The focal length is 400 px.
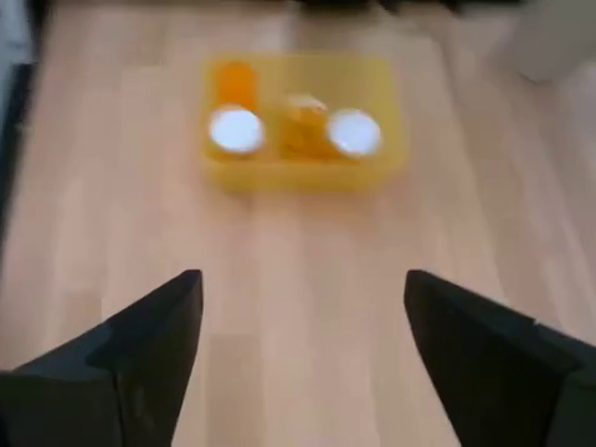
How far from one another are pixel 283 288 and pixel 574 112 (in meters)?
0.406

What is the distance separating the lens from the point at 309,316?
368 mm

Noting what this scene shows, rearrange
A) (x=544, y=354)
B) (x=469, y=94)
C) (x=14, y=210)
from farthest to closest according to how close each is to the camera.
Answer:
(x=469, y=94), (x=14, y=210), (x=544, y=354)

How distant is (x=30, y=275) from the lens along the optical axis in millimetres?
341

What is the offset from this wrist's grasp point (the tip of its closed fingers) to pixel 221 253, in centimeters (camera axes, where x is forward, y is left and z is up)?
(26.5, 7.2, -1.0)

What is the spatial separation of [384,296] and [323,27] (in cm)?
32.9

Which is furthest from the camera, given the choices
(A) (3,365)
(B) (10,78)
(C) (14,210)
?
(B) (10,78)

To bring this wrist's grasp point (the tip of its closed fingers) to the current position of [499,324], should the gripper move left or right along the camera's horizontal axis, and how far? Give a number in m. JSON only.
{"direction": "right", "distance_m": 0.037}

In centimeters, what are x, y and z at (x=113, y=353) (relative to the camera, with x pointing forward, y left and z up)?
(6.2, 3.0, -2.1)

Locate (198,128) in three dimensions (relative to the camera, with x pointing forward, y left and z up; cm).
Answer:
(42.1, 10.6, 10.1)

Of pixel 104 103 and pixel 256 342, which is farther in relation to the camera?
pixel 104 103

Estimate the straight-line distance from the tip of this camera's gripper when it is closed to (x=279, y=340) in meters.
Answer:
0.261

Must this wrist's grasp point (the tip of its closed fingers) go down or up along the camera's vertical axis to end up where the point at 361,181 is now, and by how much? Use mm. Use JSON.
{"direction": "up", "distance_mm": 57}

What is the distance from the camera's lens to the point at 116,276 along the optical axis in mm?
353

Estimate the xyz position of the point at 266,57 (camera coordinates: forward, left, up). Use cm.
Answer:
(38.6, 3.1, 15.9)

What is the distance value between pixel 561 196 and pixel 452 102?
0.154 meters

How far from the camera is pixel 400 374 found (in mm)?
364

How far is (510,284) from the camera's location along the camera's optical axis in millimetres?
411

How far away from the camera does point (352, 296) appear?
15.01 inches

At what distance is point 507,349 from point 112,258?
1.162 ft

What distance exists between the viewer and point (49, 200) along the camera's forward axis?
14.48 inches

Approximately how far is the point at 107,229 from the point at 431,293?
345 mm

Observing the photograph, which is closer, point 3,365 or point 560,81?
point 3,365

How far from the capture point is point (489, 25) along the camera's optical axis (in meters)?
0.535

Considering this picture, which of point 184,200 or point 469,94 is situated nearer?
point 184,200

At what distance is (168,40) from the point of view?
45.6 centimetres
